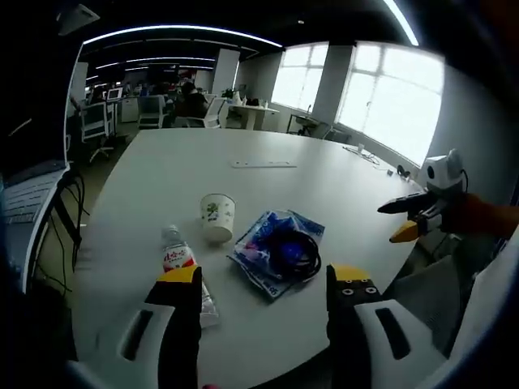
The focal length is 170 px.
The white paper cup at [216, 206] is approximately 6 centimetres in width.
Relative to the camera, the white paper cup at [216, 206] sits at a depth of 30 centimetres.
